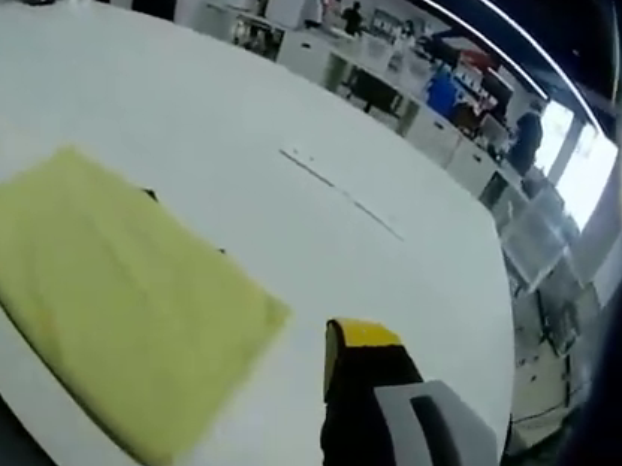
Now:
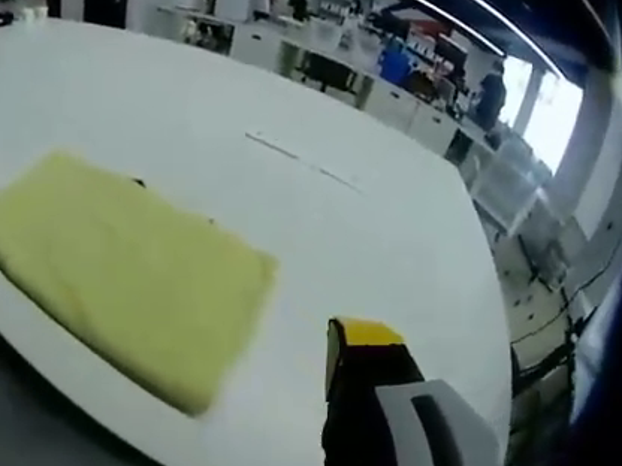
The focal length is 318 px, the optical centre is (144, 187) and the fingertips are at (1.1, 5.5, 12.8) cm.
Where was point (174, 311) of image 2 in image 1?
[156, 352]
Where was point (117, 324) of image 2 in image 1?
[89, 357]
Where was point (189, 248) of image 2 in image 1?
[189, 280]
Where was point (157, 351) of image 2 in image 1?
[129, 395]
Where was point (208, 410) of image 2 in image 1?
out of view
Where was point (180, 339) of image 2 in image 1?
[157, 386]
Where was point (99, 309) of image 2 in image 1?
[72, 336]
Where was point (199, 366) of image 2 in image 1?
[171, 419]
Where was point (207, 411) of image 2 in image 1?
out of view
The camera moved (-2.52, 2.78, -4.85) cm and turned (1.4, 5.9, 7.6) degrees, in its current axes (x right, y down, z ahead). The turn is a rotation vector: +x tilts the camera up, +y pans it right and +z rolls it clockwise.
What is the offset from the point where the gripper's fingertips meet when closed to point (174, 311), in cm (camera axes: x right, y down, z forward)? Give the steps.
Match in image 1: (156, 352)
Lens distortion: too large to triangulate
Depth by eye ≈ 29.8 cm
Right of the camera ≈ 3.0 cm
Down from the camera ≈ 12.3 cm
From the fingertips = (right, down, depth) − fingertips = (3.0, 12.3, 29.8) − (1.1, 5.5, 12.8) = (1.9, 6.8, 17.0) cm
If I closed now, would that point be between the fingertips? no
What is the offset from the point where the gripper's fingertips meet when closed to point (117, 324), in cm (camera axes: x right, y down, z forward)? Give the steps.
Match in image 1: (89, 357)
Lens distortion: too large to triangulate
Depth by eye ≈ 28.0 cm
Right of the camera ≈ -2.5 cm
Down from the camera ≈ 13.0 cm
From the fingertips = (right, down, depth) − fingertips = (-2.5, 13.0, 28.0) − (1.1, 5.5, 12.8) = (-3.6, 7.5, 15.2) cm
If I closed now, would that point be between the fingertips? no
